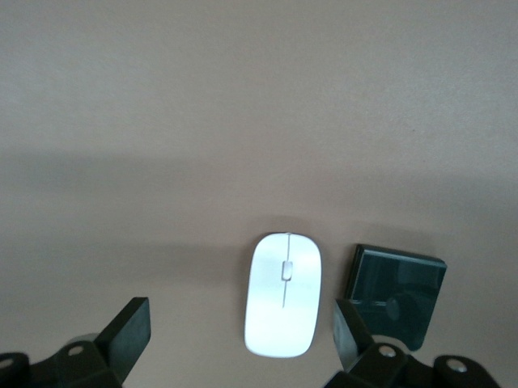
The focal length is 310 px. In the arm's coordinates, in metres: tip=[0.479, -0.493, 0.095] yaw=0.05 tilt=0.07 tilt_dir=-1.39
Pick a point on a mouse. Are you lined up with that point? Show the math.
Mouse: pixel (283, 298)
Going straight down, the gripper lands at: (248, 252)
Gap right in the image ≈ 0.028 m
Gap up in the image ≈ -0.033 m
Image right, in the arm's axes = (cos(yaw), sin(yaw)) = (cos(0.05), sin(0.05)) = (0.999, 0.050)
Image up, in the arm's axes = (-sin(yaw), cos(yaw)) = (-0.050, 0.999)
Move = gap right · image right + gap up · image up = 0.028 · (0.999, 0.050) + (-0.033) · (-0.050, 0.999) = (0.030, -0.032) m
Target = tip + move = (0.479, -0.493) + (0.030, -0.032) = (0.509, -0.525) m
Length of the move = √(0.030² + (-0.032)²) = 0.044 m
Lined up (within 0.02 m)? 0.044 ≥ 0.02, so no
